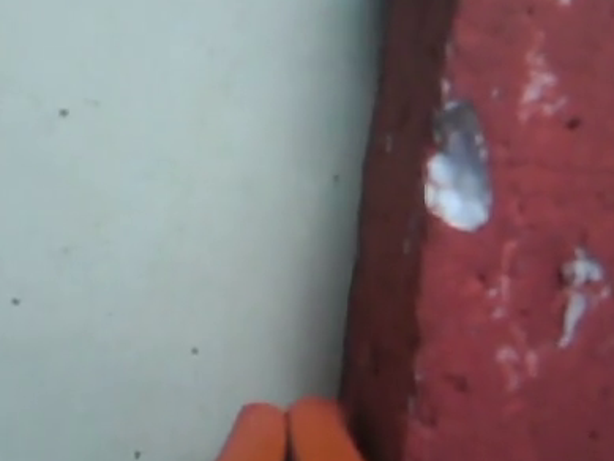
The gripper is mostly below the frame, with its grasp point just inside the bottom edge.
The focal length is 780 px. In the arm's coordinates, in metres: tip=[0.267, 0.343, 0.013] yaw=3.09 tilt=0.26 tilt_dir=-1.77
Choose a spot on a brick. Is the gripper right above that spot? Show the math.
Brick: pixel (597, 303)
Spot straight below the gripper: (283, 417)
Offset right in the image: about 0.039 m
Offset up in the image: about 0.028 m
Image right, in the arm's axes = (cos(yaw), sin(yaw)) = (cos(3.09), sin(3.09)) = (-0.999, 0.052)
Image up, in the arm's axes = (-sin(yaw), cos(yaw)) = (-0.052, -0.999)
Move = offset right * image right + offset up * image up = 0.039 * (-0.999, 0.052) + 0.028 * (-0.052, -0.999) = (-0.040, -0.026) m
New position = tip + move = (0.267, 0.343) + (-0.040, -0.026) = (0.227, 0.317) m
Length of the move = sqrt((-0.040)^2 + (-0.026)^2) = 0.048 m
Lined up (within 0.02 m)? 0.048 >= 0.02, so no
